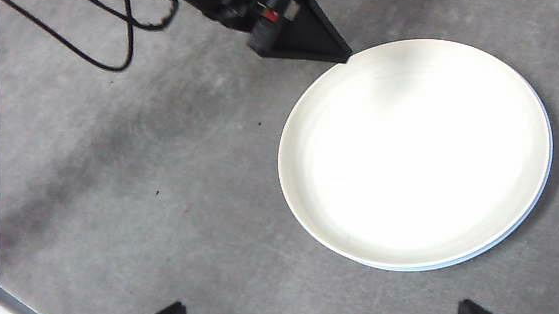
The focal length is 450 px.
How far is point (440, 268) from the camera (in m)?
0.34
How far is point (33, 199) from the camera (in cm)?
49.4
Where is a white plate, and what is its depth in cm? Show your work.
Pixel: (415, 151)
Opposite edges: (278, 155), (551, 155)
Apparent size = 551 − 278 = 273 px
True size ≈ 21.4 cm
Depth = focal length × true size ÷ apparent size = 450 × 21.4 ÷ 273 = 35.3 cm
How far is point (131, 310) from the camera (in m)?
0.40
